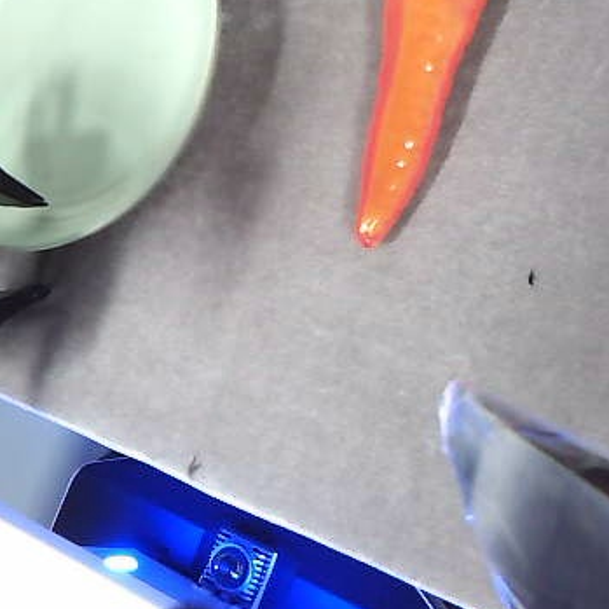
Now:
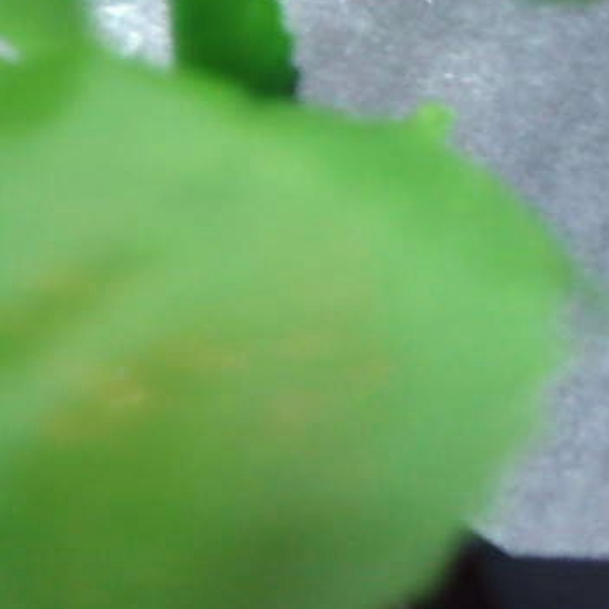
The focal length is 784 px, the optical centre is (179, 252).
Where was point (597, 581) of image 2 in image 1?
on the gripper
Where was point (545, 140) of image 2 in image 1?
out of view
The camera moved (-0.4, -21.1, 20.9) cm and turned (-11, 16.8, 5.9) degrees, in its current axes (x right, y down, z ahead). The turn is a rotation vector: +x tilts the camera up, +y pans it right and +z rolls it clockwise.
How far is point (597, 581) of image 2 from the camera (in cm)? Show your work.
Match in image 1: it moves with the camera, so can't triangulate
Depth by eye ≈ 8.4 cm
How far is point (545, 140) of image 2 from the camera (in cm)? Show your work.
Match in image 1: out of view, so can't triangulate
Depth by eye ≈ 13.4 cm
